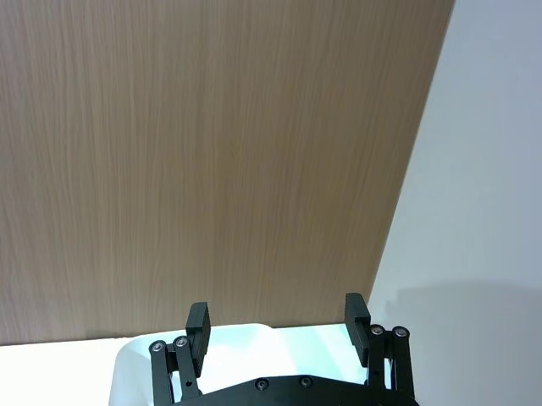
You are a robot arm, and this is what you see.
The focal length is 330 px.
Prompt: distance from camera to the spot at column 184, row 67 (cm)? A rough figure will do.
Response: 40 cm

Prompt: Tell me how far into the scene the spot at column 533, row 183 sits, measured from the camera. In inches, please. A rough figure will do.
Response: 13 in

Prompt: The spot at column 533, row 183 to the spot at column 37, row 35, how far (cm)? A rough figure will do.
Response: 55 cm

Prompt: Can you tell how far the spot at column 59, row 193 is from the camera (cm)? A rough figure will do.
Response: 43 cm

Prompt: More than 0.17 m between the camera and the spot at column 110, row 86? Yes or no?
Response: yes

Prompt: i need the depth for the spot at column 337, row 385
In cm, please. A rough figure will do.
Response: 11 cm

